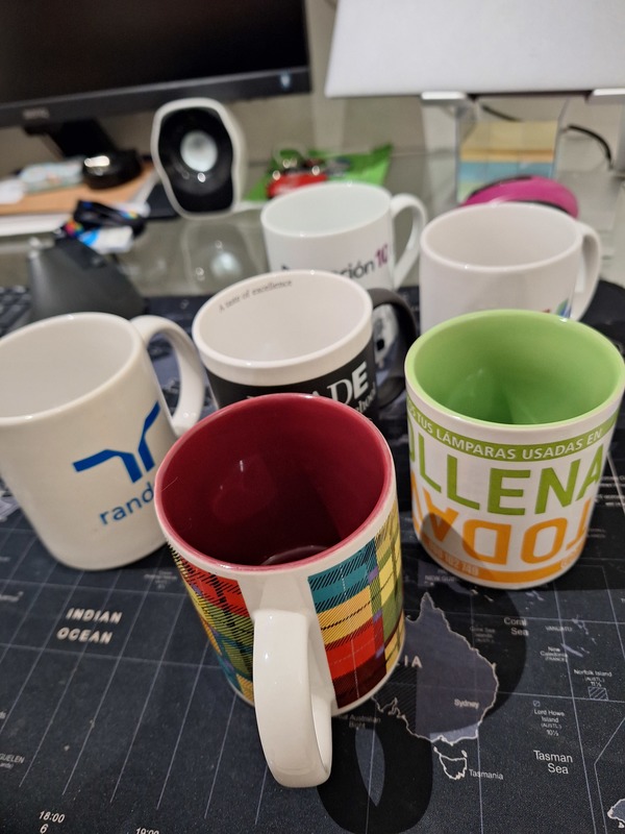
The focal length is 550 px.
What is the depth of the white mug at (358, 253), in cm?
40.3
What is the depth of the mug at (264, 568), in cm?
21.1
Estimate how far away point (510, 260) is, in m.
0.299
